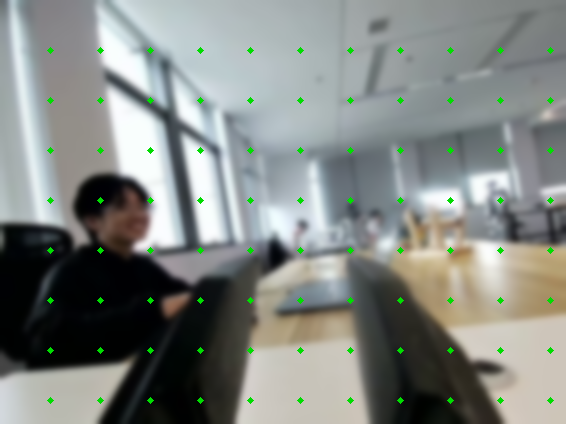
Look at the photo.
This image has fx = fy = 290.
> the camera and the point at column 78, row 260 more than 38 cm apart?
yes
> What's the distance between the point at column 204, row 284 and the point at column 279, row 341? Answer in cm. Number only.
42.6
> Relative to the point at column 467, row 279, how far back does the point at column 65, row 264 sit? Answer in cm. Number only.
22.5
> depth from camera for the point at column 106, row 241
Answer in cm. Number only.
91.5
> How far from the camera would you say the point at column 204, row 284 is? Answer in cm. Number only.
7.0
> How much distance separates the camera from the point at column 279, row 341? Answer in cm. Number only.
44.9
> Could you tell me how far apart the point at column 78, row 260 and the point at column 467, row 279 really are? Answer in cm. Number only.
104.5
